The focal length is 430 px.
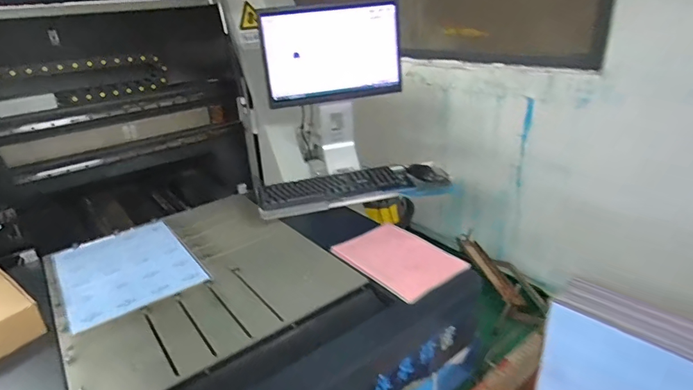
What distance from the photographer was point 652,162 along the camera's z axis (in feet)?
5.12

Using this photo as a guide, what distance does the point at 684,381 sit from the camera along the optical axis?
2.635 ft

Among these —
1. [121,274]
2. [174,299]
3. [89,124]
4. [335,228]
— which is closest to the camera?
[174,299]

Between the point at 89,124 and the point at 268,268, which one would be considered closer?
the point at 268,268

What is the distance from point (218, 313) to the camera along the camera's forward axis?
979mm

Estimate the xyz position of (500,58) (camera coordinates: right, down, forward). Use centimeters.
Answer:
(65.7, -58.7, 184.7)

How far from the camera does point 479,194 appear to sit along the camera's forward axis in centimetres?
207.2

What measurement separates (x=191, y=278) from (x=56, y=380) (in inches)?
14.34

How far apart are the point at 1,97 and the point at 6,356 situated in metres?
0.91

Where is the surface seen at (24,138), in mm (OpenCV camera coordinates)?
(-1103, -192, 1425)

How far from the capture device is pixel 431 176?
1340 millimetres

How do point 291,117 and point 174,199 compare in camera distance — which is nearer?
point 291,117

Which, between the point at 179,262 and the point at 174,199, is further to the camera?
the point at 174,199

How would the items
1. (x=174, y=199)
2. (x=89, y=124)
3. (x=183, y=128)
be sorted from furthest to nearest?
1. (x=174, y=199)
2. (x=183, y=128)
3. (x=89, y=124)

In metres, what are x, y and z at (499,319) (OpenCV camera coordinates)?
(0.480, 0.391, 1.368)

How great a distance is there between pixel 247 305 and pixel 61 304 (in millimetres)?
490

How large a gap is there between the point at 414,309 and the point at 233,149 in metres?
1.17

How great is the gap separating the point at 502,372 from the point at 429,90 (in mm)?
1620

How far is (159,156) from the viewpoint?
1724mm

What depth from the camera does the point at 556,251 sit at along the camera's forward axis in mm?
1956

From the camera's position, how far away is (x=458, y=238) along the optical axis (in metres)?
1.64

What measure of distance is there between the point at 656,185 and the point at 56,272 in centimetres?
200.2

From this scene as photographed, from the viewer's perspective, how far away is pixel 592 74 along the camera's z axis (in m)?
1.54
